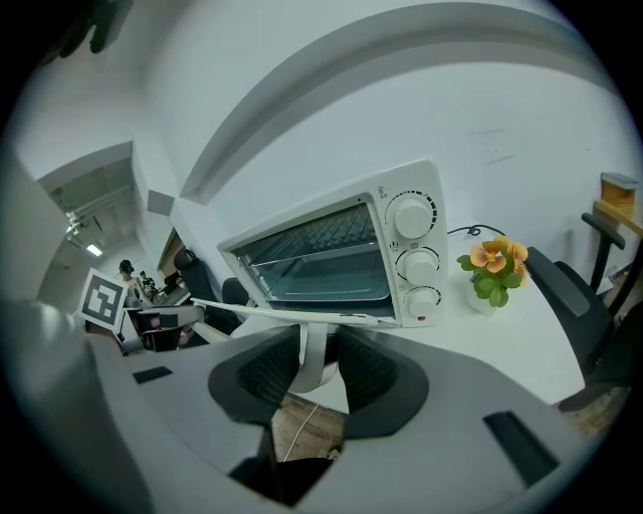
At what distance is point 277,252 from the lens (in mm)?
448

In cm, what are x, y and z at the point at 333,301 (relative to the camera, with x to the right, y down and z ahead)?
(2.5, 9.7, 29.2)

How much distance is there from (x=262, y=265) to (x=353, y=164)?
19.01 inches

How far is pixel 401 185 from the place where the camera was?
0.428 ft

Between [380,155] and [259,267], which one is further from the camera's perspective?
[380,155]

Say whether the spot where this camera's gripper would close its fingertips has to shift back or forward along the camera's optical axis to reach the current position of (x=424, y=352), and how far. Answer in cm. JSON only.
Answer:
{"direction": "back", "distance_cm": 4.6}

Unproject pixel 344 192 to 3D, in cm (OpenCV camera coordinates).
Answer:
(2.6, -6.6, 15.6)

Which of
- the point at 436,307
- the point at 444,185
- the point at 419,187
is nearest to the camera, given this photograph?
the point at 419,187

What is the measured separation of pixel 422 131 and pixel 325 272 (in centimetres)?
57.4

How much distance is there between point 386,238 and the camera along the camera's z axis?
0.542 feet

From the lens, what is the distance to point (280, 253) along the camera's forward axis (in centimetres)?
45.8

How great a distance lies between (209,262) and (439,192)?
4.307 feet

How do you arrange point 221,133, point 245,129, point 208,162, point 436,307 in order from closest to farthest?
1. point 436,307
2. point 221,133
3. point 245,129
4. point 208,162

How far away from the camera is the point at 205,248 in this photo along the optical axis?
971 mm

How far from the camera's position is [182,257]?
3.269 ft

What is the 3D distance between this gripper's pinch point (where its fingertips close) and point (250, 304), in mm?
411

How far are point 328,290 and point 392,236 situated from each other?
0.682 ft

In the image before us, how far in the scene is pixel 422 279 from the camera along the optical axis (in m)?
0.16

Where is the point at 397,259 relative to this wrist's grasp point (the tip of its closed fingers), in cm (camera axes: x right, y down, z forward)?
(10.0, -4.5, 6.6)

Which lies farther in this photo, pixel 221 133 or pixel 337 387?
pixel 221 133

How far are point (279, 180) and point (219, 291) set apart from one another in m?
1.06

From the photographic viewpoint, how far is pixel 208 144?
53.2 centimetres

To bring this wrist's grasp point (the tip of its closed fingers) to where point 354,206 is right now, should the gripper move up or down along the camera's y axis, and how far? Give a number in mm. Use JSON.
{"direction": "up", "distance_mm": 108}

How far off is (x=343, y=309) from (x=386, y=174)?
0.26m

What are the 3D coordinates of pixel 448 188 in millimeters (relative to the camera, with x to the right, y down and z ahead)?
(462, -233, 425)

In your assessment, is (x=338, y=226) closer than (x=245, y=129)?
Yes

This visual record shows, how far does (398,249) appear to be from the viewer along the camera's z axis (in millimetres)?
166
